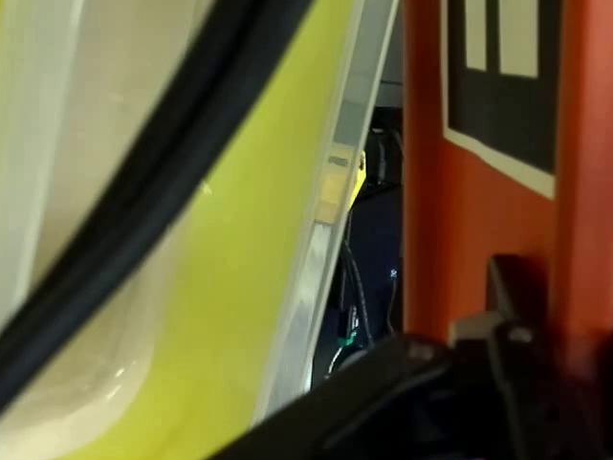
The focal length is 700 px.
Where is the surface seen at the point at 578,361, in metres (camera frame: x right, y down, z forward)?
(0.048, 0.023, 0.118)

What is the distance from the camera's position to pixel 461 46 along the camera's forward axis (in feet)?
0.549

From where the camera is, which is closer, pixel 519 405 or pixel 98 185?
pixel 519 405

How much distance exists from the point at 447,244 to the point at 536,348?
0.299ft

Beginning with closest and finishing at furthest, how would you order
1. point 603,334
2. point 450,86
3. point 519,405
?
point 519,405, point 603,334, point 450,86

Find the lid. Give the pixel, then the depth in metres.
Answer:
[470,245], 0.190 metres

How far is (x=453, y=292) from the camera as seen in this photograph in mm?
208

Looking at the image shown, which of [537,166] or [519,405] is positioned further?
[537,166]

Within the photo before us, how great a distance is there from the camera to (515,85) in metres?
0.131

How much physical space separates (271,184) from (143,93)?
5.1cm

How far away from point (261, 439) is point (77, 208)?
0.500 feet

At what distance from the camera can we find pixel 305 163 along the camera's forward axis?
0.769 ft

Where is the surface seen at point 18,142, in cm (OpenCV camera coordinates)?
(-5.5, -1.7, 14.8)

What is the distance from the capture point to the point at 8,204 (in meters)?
0.155

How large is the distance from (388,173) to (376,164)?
2.6 cm

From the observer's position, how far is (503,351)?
117mm

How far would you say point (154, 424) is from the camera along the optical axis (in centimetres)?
24.7

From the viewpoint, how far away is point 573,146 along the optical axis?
10.5cm
